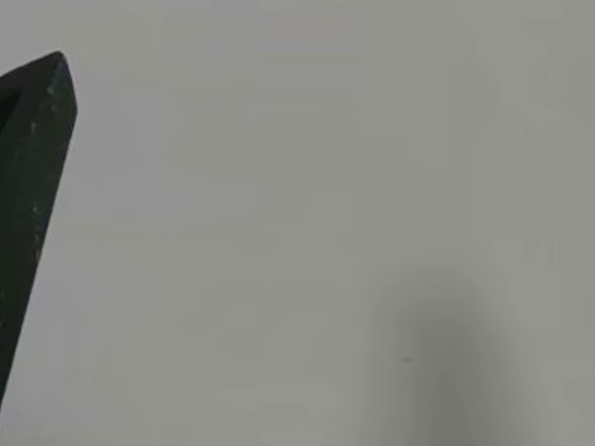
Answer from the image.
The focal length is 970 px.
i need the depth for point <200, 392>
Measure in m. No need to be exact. 0.21
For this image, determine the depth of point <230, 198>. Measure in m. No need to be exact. 0.24
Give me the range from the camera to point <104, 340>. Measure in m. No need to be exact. 0.22
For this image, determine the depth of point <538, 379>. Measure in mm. 200
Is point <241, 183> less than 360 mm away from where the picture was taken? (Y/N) Y.
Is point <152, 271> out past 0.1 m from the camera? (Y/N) Y.
